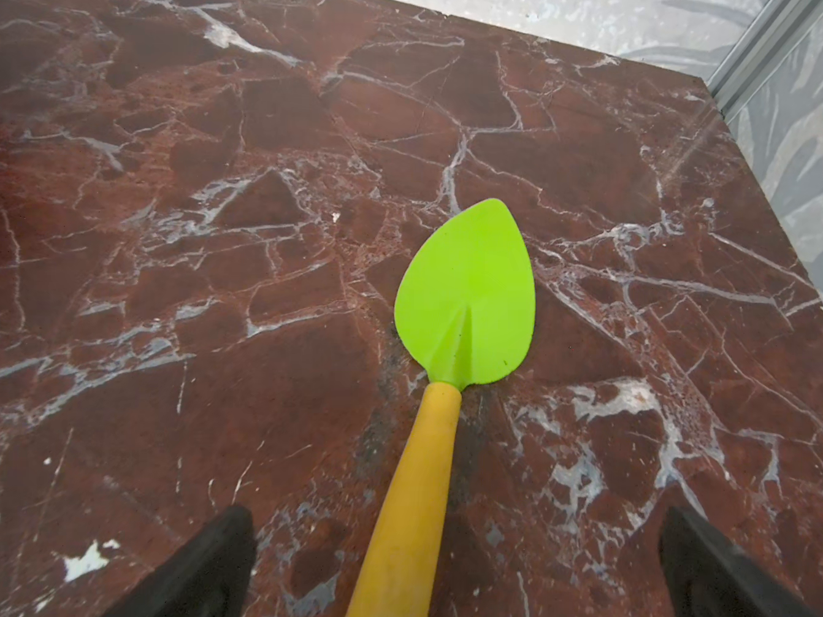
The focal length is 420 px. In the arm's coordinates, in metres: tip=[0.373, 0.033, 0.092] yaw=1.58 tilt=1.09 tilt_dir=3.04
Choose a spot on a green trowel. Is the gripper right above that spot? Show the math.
Green trowel: at (467, 292)
Where the gripper would land: (416, 547)
Offset right in the picture ~ 0.025 m
Offset up in the picture ~ 0.111 m
Picture right, in the arm's axes = (cos(yaw), sin(yaw)) = (cos(1.58), sin(1.58)) = (-0.009, 1.000)
Picture up, in the arm's axes = (-sin(yaw), cos(yaw)) = (-1.000, -0.009)
Move = offset right * picture right + offset up * picture up = 0.025 * (-0.009, 1.000) + 0.111 * (-1.000, -0.009) = (-0.111, 0.024) m
Target = tip + move = (0.373, 0.033) + (-0.111, 0.024) = (0.262, 0.057) m
Distance to move = sqrt((-0.111)**2 + 0.024**2) = 0.114 m
Lined up (within 0.02 m)? 0.114 >= 0.02, so no
